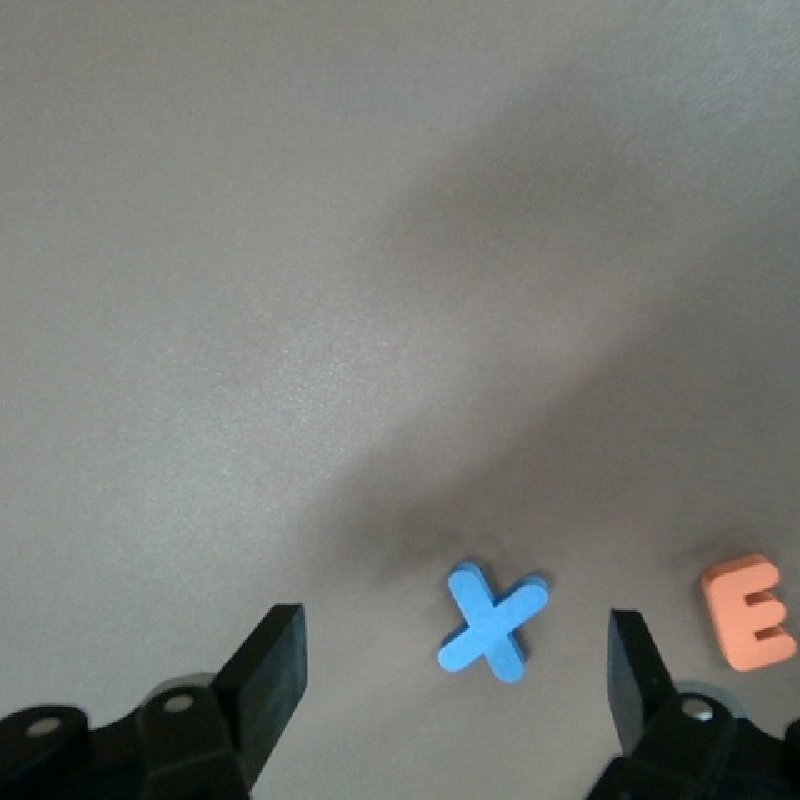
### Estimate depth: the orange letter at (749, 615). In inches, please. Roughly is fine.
7

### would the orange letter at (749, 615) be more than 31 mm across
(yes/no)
no

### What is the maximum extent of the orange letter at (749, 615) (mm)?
33

